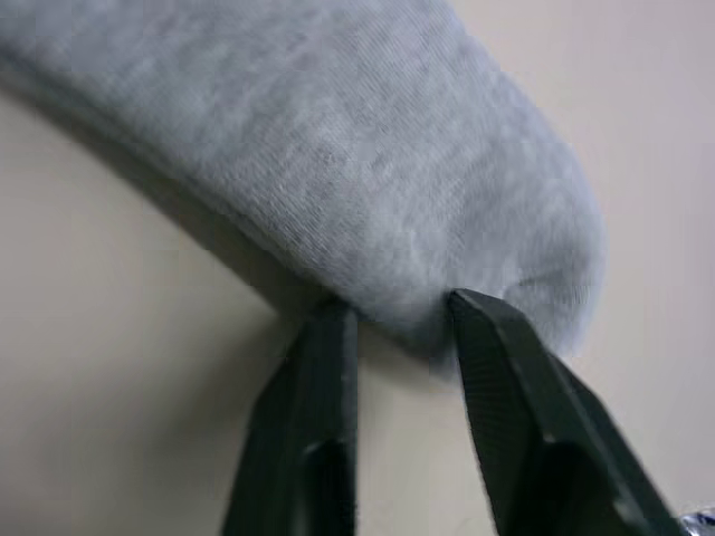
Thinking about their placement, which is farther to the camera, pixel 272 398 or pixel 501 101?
pixel 501 101

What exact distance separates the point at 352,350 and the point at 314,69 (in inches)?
1.78

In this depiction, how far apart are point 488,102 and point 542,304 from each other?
2.00 inches

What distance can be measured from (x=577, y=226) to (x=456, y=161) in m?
0.039

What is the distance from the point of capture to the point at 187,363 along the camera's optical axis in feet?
0.276

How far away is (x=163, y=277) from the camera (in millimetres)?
83

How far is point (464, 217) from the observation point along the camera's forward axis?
94 mm

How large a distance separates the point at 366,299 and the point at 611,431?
43mm

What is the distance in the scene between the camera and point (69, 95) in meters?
0.065

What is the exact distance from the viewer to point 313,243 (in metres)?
0.073

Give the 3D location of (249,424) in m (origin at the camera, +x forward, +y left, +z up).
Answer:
(0.063, 0.015, -0.022)

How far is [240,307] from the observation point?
0.295ft

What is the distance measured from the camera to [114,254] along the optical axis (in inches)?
3.12

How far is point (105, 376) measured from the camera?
0.256 feet

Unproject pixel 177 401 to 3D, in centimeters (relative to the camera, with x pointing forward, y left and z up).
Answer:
(8.2, 3.3, -2.5)

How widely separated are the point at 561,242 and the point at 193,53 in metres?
0.089

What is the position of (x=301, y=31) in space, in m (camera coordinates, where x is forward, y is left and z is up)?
(0.070, 0.009, 0.038)

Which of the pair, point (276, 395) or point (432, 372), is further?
point (432, 372)

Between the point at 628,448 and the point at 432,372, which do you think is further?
the point at 432,372

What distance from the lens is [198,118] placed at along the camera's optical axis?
0.065m

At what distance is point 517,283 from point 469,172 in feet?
0.102
